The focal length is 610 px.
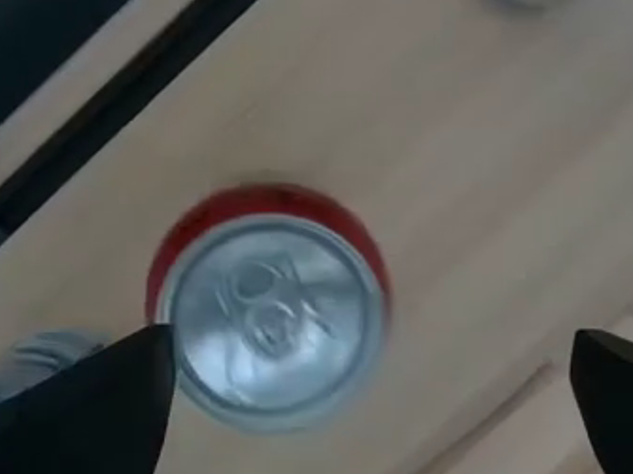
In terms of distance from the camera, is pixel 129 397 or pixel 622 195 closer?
pixel 129 397

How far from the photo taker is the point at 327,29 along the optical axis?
251 mm

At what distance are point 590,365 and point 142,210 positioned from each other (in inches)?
7.79

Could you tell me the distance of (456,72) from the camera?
259 millimetres

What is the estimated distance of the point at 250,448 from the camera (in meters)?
0.28

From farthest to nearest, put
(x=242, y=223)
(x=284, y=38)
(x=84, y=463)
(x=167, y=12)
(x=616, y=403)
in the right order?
(x=167, y=12)
(x=284, y=38)
(x=242, y=223)
(x=616, y=403)
(x=84, y=463)

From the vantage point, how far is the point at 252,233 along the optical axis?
141 mm

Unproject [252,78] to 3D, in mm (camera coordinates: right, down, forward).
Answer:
(-26, -64, 252)

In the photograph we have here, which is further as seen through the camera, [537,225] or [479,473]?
[479,473]

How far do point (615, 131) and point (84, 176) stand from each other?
0.755 feet

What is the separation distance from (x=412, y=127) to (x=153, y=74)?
11.4 cm

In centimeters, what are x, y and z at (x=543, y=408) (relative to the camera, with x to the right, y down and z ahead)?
(12.8, 9.7, 33.7)

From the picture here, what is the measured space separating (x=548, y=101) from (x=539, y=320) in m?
0.10

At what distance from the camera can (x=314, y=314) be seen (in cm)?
14.5

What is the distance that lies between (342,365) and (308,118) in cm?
13.5

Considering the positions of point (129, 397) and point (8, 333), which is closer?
point (129, 397)

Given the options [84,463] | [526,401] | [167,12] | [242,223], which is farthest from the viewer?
[526,401]

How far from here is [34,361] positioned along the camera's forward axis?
0.743ft

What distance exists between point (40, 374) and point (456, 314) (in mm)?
173

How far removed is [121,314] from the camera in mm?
262

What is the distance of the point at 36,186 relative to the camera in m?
0.27

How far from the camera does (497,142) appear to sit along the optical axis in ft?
0.87

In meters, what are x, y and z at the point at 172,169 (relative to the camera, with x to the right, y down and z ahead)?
(-0.059, -0.028, 0.254)
